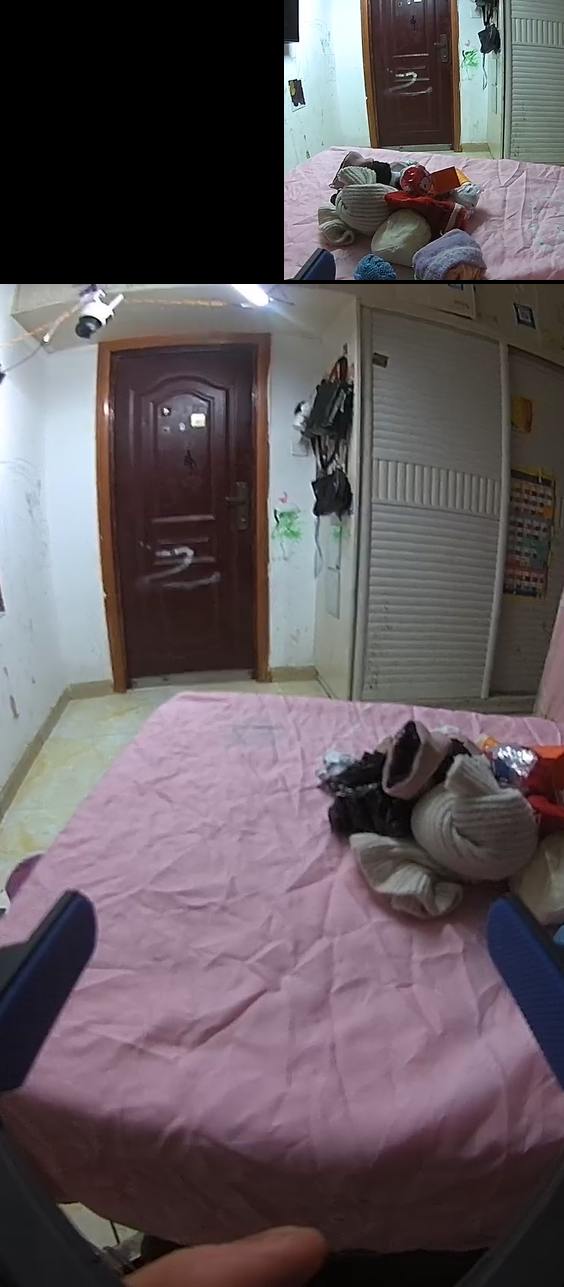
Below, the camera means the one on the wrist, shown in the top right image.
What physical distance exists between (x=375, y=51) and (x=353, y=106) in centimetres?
58.0

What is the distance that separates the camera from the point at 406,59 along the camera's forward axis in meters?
2.63

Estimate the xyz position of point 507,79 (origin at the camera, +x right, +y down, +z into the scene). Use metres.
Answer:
(0.601, -0.458, 1.996)

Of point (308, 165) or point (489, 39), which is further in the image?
point (489, 39)

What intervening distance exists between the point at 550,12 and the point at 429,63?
1.20 meters

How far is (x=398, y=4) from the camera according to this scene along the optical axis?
2485 millimetres

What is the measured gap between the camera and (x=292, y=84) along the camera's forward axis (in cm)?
180.8

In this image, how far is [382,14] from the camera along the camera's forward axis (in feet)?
8.24

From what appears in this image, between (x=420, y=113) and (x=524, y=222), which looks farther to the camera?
(x=420, y=113)

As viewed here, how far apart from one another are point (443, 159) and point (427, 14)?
7.718 ft

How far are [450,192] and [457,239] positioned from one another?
0.317 ft

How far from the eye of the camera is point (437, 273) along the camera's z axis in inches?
7.37

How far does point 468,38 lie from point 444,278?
255.5 cm

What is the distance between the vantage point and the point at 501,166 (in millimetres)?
439

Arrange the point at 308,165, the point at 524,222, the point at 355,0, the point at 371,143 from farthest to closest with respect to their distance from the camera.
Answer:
the point at 371,143 > the point at 355,0 > the point at 308,165 > the point at 524,222

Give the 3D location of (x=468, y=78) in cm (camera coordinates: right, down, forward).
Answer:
(40.2, -58.0, 259.9)

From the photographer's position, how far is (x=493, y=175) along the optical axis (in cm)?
42.0

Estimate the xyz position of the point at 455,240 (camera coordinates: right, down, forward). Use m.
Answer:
(0.024, 0.080, 0.215)

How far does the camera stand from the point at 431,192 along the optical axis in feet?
0.98

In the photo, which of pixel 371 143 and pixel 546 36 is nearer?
pixel 546 36

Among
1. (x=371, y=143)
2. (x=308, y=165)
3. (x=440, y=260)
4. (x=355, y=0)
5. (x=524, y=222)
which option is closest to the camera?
(x=440, y=260)

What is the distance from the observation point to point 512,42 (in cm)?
191.4

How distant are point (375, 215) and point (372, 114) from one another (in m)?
2.55
